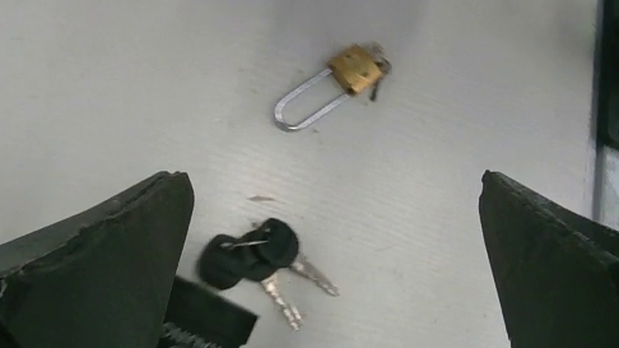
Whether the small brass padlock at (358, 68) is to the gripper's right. yep
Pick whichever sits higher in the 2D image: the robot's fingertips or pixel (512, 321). the robot's fingertips
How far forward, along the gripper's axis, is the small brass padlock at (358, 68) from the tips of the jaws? 16.6 cm
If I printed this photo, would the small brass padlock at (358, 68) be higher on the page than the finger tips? yep
